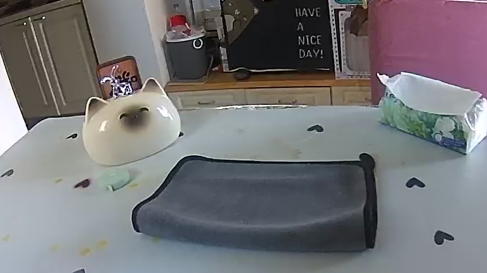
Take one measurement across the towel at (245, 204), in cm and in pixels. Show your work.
Actual size: about 29.2 cm
Opposite edges: (136, 205), (376, 203)
Apparent size = sqrt((376 - 136)^2 + (205 - 203)^2) = 240 px
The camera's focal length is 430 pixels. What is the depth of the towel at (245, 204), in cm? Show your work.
Distance = focal length * actual size / apparent size = 430 * 29.2 / 240 = 52.3 cm
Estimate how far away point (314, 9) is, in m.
2.020
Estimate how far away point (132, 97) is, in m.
0.690
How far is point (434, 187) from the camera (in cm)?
52.9
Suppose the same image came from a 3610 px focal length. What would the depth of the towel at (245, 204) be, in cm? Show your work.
Distance = focal length * actual size / apparent size = 3610 * 29.2 / 240 = 439.2 cm
